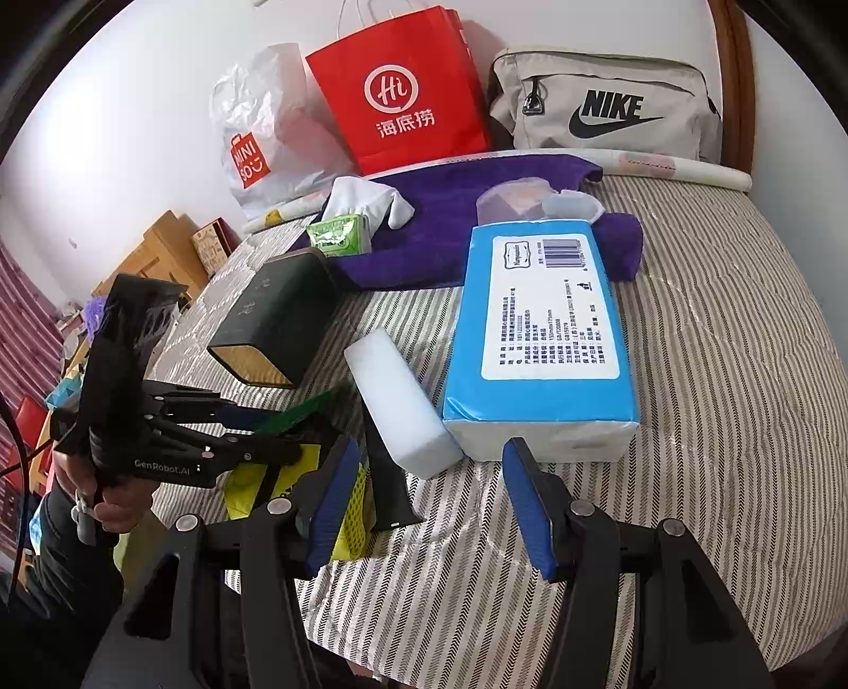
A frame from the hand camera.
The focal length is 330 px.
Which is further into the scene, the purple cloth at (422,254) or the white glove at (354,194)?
the white glove
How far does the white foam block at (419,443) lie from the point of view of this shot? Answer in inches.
About 5.9 in from the camera.
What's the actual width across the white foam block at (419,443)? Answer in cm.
3.0 cm, roughly.
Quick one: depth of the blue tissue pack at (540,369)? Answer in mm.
Depth: 141 mm.
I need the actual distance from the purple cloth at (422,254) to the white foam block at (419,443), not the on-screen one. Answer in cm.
About 17.2 cm.
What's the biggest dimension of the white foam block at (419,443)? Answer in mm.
Approximately 90 mm.
